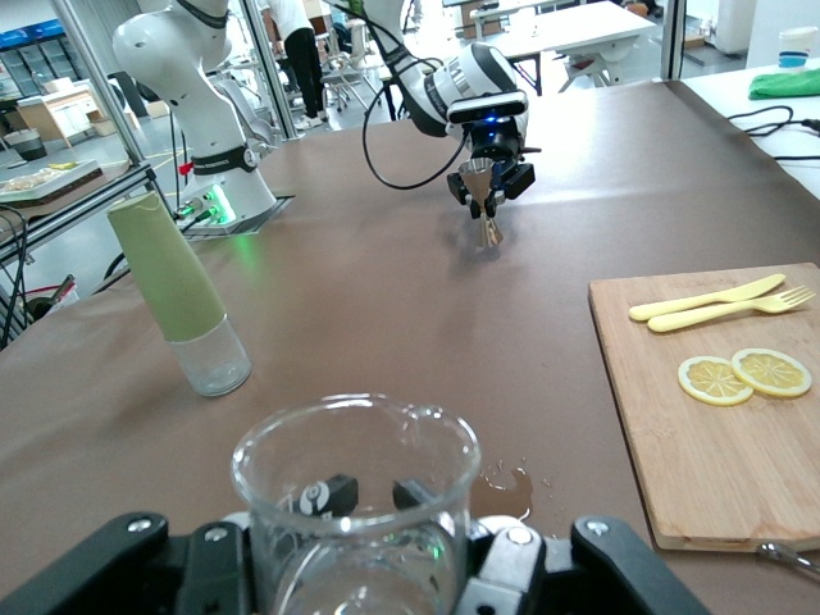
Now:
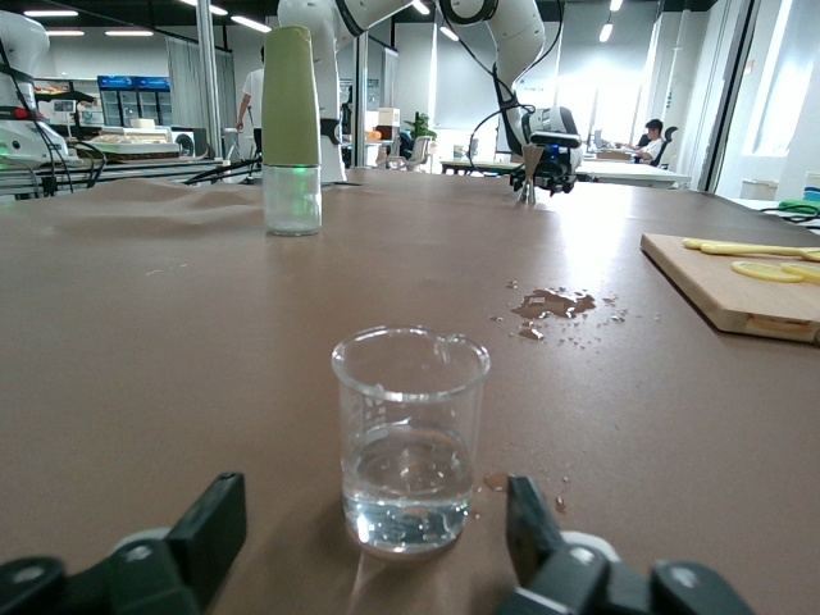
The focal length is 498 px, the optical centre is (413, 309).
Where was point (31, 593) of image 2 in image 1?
on the gripper
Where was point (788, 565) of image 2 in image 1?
out of view
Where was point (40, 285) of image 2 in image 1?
out of view
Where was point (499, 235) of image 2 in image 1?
[438, 312]
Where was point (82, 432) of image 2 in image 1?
out of view
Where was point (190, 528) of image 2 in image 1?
on the gripper
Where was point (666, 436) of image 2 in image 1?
out of view
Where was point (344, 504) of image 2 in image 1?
out of view
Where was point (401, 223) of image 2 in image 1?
[335, 314]
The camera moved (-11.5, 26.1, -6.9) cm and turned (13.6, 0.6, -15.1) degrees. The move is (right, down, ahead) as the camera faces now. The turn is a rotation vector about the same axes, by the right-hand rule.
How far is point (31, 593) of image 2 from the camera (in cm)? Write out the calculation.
Match in image 1: it moves with the camera, so can't triangulate
Depth ≈ 9.4 cm
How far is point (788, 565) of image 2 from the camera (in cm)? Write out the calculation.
Match in image 1: out of view, so can't triangulate
Depth ≈ 15.7 cm
